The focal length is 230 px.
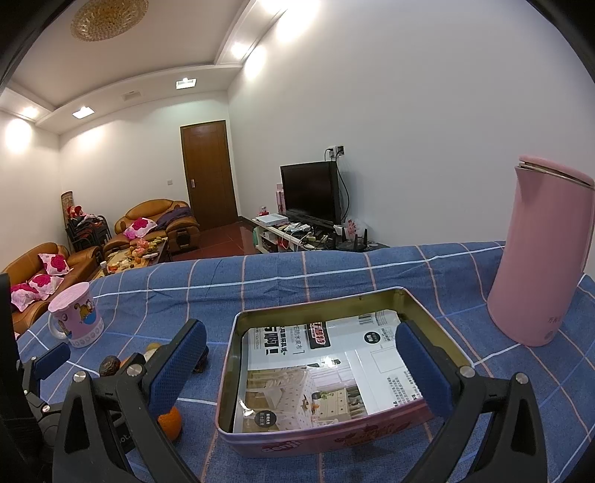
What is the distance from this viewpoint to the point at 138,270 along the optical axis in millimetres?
357

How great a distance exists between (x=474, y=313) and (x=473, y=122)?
38.02 inches

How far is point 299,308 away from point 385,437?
165 mm

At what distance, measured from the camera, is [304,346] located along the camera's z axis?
0.809 ft

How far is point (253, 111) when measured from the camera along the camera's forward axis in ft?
8.899

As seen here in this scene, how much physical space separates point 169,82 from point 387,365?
442.7cm

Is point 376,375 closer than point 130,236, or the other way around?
point 376,375

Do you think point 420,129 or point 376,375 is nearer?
point 376,375

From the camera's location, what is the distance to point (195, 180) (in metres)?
3.831

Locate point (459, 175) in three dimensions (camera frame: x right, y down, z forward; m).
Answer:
(0.759, -0.382, 0.844)

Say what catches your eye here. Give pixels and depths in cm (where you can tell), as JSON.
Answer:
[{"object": "tall pink kettle", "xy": [539, 260]}, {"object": "orange", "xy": [170, 421], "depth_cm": 12.9}, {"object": "tin", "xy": [327, 433], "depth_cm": 11.3}]

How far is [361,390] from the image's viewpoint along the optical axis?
0.181m

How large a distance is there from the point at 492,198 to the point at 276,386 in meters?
1.092

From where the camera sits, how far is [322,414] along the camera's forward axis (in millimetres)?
164

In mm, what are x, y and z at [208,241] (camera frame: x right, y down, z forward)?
(-1488, -227, 3512)

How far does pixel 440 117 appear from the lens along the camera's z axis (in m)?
0.810

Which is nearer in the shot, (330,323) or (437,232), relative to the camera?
(330,323)

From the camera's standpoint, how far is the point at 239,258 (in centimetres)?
34.8
